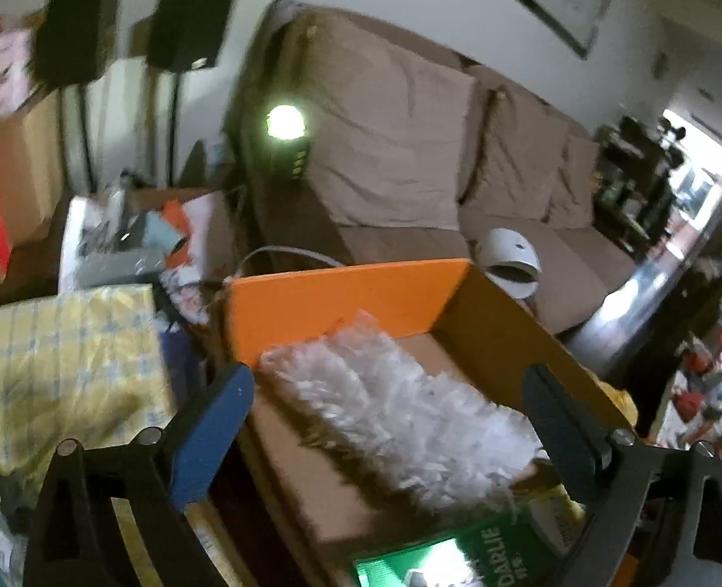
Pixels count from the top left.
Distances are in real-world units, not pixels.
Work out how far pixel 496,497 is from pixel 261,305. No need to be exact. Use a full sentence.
As the crow flies, pixel 496,497 to pixel 261,305 is 8 in.
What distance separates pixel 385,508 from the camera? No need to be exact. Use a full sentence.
As far as I can tell, pixel 385,508 is 8 in from the camera.
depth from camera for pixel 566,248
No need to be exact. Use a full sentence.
Pixel 566,248 sits 47 in from the camera.
